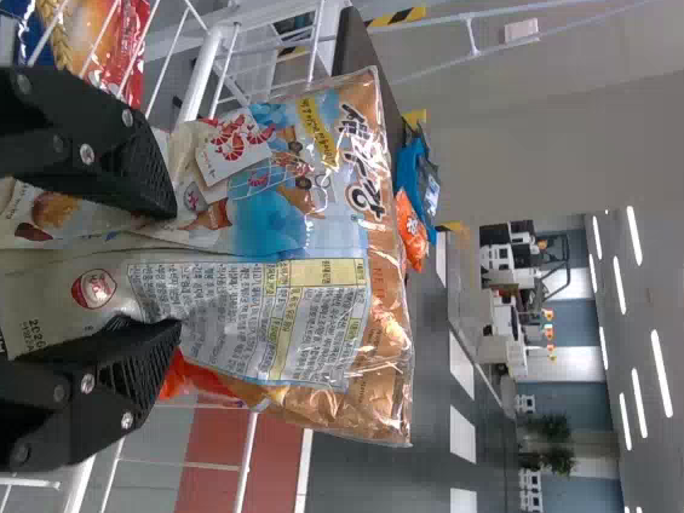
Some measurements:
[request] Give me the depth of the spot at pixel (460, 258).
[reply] 5.63m.
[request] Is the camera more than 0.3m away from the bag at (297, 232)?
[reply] Nope.
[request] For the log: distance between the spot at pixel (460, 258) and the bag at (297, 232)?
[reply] 5.65m.
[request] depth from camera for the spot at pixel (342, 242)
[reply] 0.17m.
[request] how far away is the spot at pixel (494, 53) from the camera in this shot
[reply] 1.70m.
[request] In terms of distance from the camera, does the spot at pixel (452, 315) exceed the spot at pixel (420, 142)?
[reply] Yep.
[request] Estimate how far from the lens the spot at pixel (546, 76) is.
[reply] 1.63m.
